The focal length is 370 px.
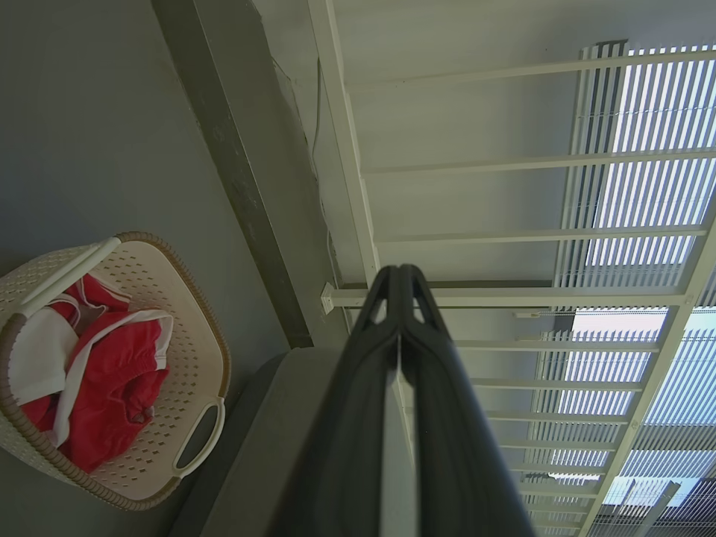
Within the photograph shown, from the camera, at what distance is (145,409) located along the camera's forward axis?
0.497 metres

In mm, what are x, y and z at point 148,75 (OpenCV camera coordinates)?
(-341, -315, 597)

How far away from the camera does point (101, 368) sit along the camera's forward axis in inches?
16.89

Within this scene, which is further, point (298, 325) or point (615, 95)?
point (298, 325)

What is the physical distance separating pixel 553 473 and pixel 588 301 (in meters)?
0.913

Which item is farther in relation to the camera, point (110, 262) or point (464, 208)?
point (464, 208)

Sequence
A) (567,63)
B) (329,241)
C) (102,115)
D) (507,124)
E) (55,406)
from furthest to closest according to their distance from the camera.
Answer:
(329,241) → (507,124) → (567,63) → (102,115) → (55,406)

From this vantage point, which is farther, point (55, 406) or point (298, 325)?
point (298, 325)

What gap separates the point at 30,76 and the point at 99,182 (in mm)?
142

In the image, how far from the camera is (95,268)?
0.477 m

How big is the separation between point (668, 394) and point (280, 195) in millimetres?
1530

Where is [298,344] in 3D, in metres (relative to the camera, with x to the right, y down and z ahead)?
(-0.167, 0.213, 1.055)

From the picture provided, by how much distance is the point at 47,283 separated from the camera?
317mm

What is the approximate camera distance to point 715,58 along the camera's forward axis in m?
0.669

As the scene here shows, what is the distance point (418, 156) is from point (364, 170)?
263 mm

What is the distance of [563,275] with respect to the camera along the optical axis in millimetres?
1026

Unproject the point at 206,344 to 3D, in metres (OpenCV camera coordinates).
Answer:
(-0.220, 0.111, 0.552)

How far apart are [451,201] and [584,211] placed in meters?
0.368

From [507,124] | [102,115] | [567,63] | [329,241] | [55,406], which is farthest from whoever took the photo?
[329,241]

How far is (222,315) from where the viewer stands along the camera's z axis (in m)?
0.775

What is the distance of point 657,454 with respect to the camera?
146.5 centimetres

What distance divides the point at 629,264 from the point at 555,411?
63.8cm

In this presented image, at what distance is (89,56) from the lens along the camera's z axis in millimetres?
500
